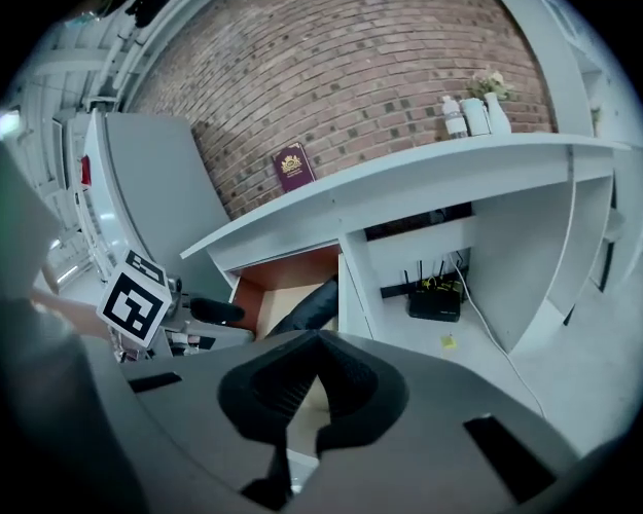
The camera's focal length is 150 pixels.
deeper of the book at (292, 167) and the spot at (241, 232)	book at (292, 167)
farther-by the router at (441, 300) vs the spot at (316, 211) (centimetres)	45.4
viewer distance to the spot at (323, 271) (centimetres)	33.1
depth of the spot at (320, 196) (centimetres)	21.3
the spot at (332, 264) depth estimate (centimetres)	30.5
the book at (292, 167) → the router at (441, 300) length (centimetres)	99.0
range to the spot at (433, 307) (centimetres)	67.3
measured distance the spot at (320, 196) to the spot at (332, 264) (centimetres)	13.8
